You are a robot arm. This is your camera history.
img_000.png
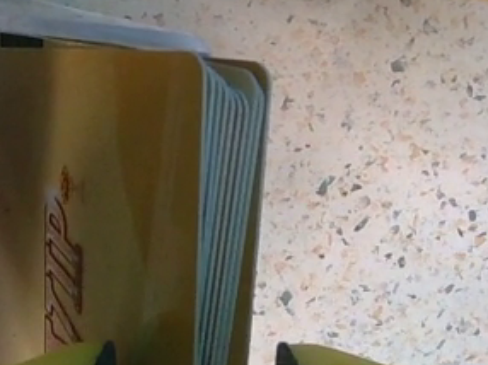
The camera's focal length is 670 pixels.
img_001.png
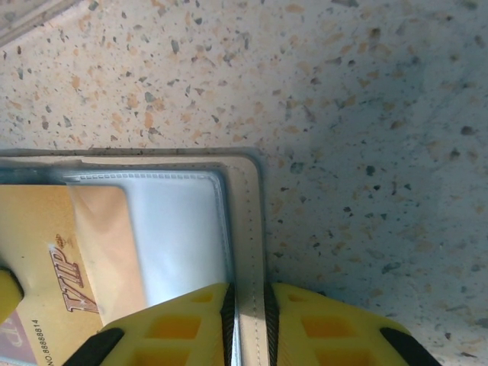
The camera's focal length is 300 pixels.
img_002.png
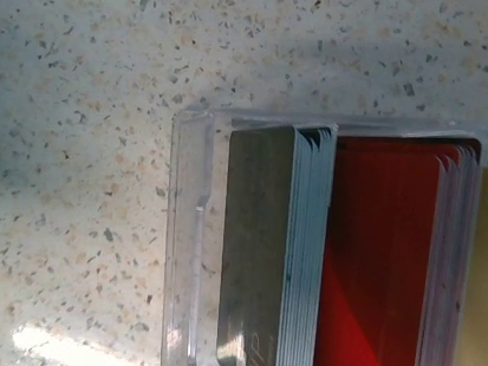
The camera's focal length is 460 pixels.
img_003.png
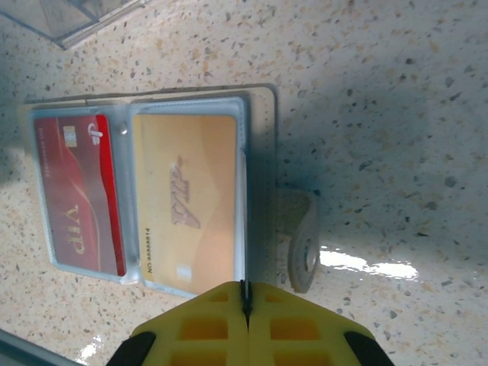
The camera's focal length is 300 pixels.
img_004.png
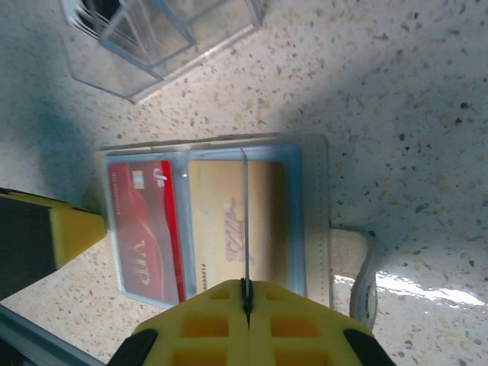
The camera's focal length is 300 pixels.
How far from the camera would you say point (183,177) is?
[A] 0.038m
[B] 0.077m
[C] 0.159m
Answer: [C]
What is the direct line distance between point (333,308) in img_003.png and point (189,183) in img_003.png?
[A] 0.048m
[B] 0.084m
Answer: [B]
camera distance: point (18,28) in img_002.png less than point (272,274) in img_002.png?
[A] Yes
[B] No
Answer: [B]
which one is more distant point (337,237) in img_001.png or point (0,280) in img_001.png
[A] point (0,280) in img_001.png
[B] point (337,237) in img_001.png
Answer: [A]
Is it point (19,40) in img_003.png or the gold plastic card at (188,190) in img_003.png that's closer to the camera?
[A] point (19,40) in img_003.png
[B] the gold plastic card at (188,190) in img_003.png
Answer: [B]
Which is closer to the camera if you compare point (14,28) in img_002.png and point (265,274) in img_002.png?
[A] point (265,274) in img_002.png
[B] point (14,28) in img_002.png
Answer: [A]
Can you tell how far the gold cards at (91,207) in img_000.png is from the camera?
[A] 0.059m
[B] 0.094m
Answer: [B]
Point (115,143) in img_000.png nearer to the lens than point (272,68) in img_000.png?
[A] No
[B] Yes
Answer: [B]
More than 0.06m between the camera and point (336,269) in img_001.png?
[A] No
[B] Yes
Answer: [B]
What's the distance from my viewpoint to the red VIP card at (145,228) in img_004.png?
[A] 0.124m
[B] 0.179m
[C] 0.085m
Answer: [B]
